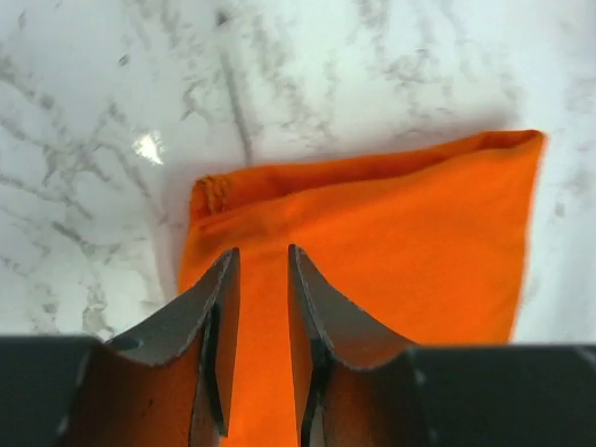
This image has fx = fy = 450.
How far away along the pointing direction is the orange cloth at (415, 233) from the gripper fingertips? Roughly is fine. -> around 42mm
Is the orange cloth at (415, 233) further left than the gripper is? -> no
